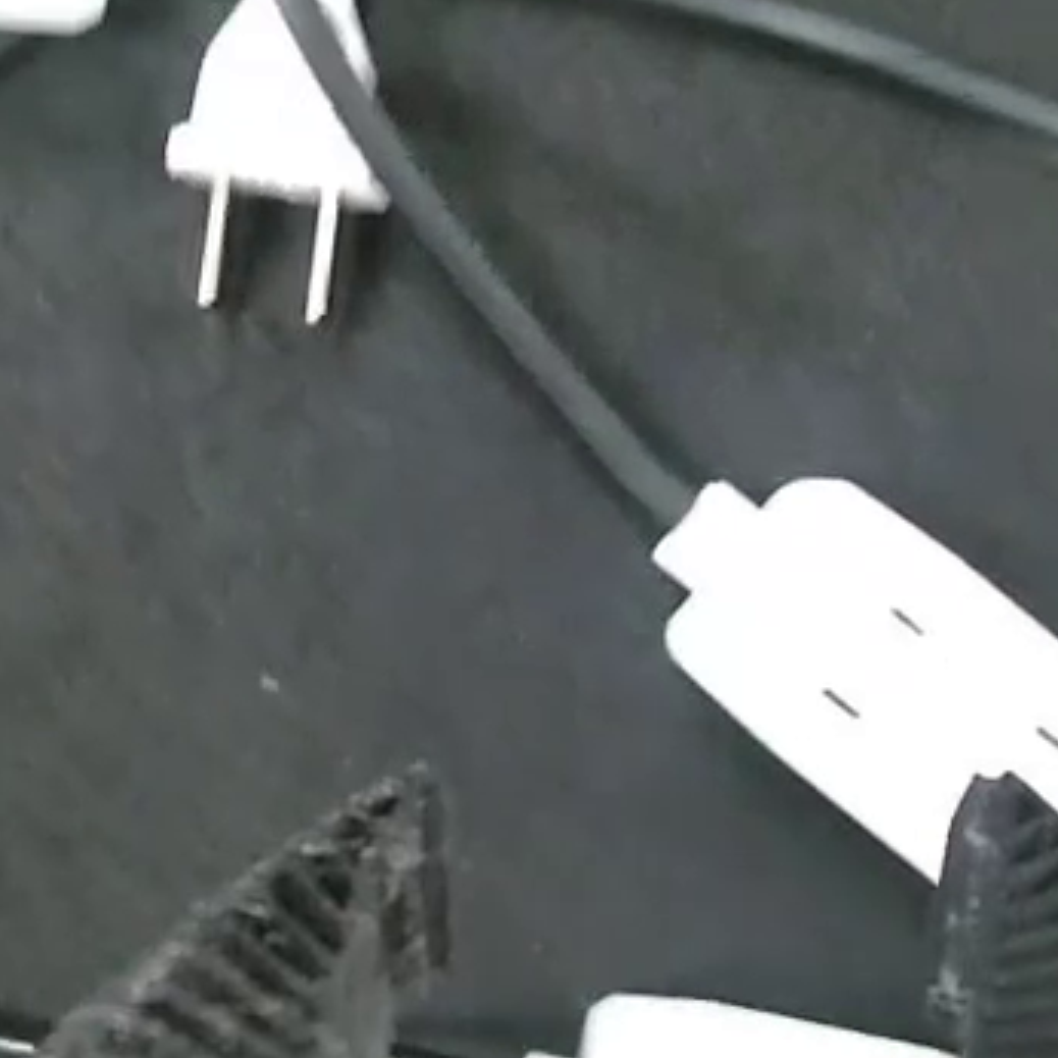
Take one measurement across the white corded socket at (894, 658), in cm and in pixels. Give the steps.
Real size ≈ 3.0 cm
Edge pixels: (801, 771), (969, 569)
Apparent size = √((969 - 801)² + (771 - 569)²) = 263 px
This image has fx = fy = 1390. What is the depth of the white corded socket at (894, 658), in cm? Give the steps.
Depth = focal length · real size / apparent size = 1390 · 3.0 / 263 = 15.9 cm
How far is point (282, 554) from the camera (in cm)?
17.0
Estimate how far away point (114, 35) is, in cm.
16.0
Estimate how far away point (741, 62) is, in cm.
16.3
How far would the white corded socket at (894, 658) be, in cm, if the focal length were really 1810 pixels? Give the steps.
Depth = focal length · real size / apparent size = 1810 · 3.0 / 263 = 20.6 cm
